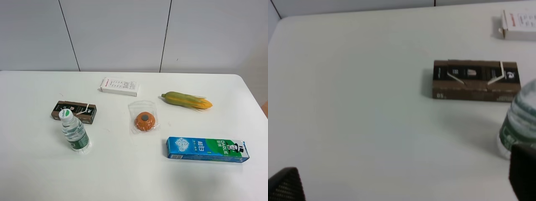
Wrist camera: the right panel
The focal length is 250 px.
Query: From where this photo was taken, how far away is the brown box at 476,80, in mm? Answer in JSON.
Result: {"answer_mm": 454}
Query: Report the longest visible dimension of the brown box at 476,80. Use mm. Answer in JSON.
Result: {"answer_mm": 150}
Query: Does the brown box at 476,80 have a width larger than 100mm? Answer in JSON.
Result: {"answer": false}
